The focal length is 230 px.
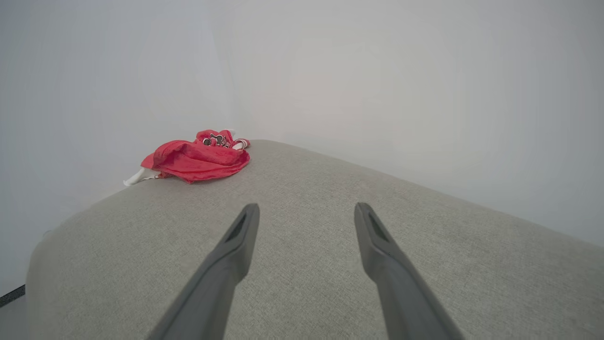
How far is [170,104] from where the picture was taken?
2.775 feet

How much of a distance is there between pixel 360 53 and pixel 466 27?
0.673 ft

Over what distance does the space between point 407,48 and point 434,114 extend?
0.144m

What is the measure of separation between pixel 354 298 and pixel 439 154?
0.423 metres

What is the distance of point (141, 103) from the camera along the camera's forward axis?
2.554 ft

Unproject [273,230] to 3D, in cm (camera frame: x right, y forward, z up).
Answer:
(-3.9, 31.0, -5.5)

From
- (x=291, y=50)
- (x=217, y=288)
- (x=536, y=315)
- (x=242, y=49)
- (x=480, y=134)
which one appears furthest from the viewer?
(x=242, y=49)

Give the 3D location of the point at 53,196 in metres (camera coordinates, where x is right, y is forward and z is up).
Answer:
(-0.765, 0.680, -0.023)

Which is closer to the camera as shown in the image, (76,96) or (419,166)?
(419,166)

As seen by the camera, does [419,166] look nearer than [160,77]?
Yes

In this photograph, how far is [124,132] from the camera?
769 mm

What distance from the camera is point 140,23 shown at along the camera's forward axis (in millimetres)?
702

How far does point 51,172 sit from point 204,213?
0.677 m

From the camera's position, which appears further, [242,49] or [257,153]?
[242,49]

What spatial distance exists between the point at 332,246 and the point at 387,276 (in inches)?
8.16

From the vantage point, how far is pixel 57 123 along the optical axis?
636 mm

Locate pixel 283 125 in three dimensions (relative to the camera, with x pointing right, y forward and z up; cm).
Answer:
(-6.8, 80.4, 21.8)

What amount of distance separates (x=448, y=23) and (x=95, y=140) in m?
0.979

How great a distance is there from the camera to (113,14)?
0.647 metres

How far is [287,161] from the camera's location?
49.6 cm

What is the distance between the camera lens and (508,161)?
1.421 feet

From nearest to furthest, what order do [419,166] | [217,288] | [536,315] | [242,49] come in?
[217,288]
[536,315]
[419,166]
[242,49]

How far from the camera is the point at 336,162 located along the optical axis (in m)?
0.507
